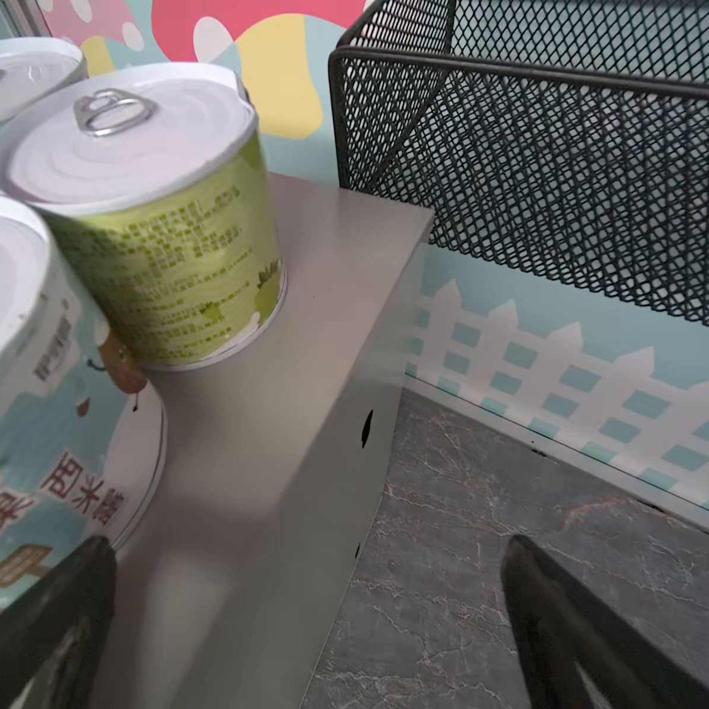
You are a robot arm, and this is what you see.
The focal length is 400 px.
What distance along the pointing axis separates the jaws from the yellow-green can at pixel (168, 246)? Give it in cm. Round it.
Approximately 4 cm.
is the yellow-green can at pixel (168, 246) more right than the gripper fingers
no
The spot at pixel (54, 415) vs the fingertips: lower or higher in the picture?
Higher.
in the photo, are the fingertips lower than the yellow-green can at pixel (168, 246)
Yes.
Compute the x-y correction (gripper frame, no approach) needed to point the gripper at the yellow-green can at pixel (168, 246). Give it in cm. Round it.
Left: 3 cm, then up: 6 cm.
